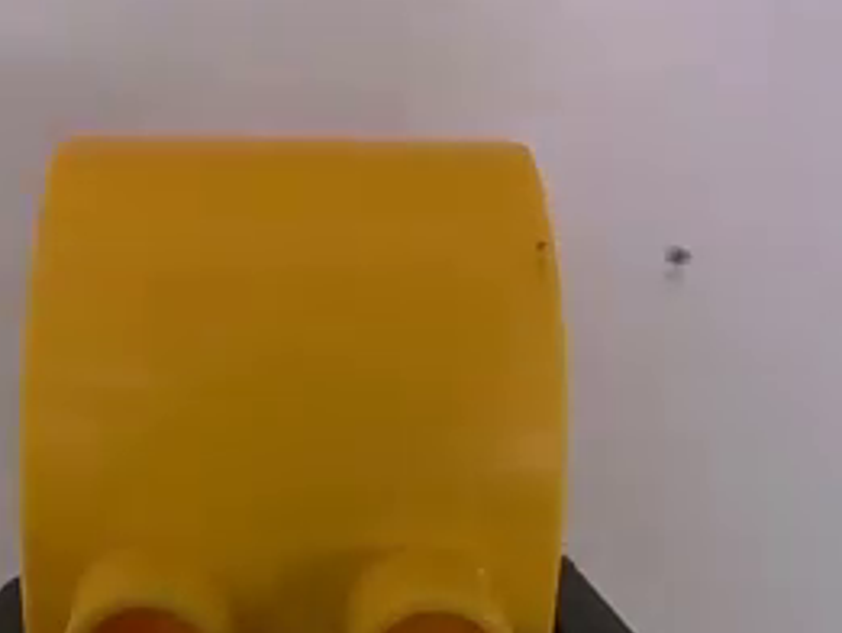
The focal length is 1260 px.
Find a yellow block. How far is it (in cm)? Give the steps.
Location: (298, 369)
Edges: (24, 542), (556, 542)
Span in pixels = 556 - 24 = 532 px
Real span: about 3.1 cm
Distance = focal length * real span / span in pixels = 1260 * 3.1 / 532 = 7.3 cm
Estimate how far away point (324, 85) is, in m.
0.12
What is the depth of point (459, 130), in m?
0.12
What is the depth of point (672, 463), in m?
0.12
